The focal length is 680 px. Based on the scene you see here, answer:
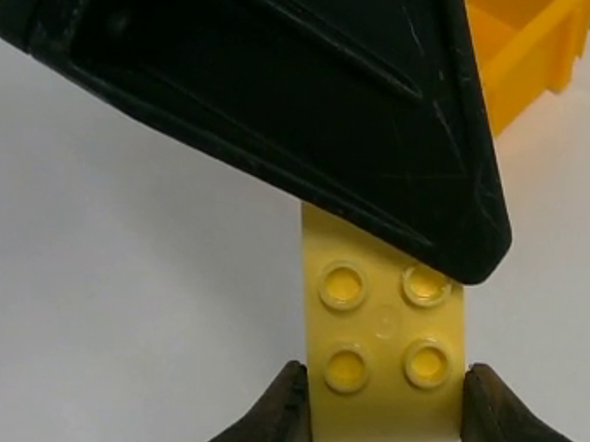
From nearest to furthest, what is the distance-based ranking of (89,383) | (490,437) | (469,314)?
(490,437), (469,314), (89,383)

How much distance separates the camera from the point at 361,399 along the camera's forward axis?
13.2 cm

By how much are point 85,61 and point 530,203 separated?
32.5cm

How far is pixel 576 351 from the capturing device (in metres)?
0.327

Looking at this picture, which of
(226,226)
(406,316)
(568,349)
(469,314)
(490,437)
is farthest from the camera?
(226,226)

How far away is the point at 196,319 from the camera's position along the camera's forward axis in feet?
1.251

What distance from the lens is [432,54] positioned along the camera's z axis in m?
0.111

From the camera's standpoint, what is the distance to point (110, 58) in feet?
0.341

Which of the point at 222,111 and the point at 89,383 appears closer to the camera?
the point at 222,111

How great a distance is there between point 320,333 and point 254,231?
277mm

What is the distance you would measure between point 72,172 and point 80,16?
379 millimetres

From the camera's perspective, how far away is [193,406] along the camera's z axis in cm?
35.3

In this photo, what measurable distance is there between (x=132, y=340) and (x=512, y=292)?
207mm

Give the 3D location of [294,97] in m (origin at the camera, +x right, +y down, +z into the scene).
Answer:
(0.000, -0.019, 0.112)

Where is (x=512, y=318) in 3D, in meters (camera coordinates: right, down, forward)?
(0.114, 0.051, 0.344)

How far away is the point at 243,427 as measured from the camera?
10.6 cm

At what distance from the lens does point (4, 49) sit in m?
0.541

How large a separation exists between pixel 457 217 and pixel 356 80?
1.16 inches

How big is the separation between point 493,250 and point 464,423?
0.119 ft

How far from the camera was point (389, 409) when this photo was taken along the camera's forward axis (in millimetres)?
132

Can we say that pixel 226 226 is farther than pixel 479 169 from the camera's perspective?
Yes

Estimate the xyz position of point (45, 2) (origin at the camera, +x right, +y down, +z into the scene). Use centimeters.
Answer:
(-3.2, -2.9, 9.8)
